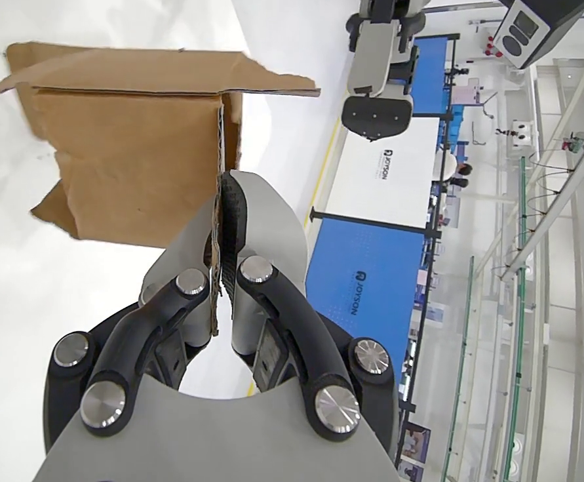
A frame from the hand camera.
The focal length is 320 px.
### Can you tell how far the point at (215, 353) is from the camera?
The depth is 2008 millimetres.

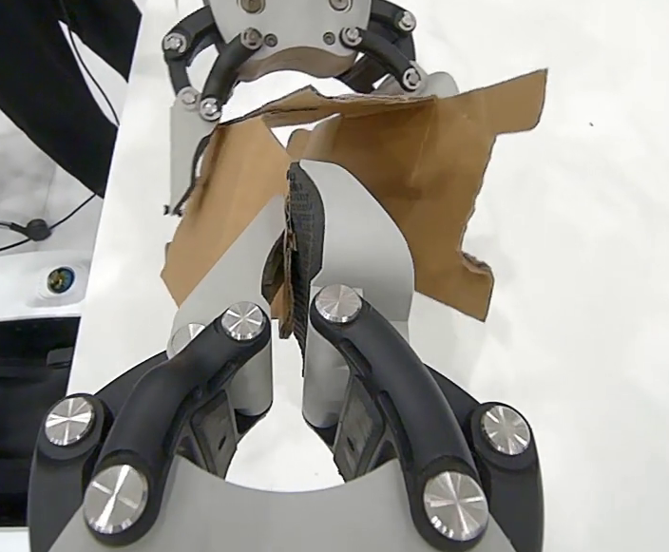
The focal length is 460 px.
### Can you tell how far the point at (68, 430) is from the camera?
The depth is 73 millimetres.

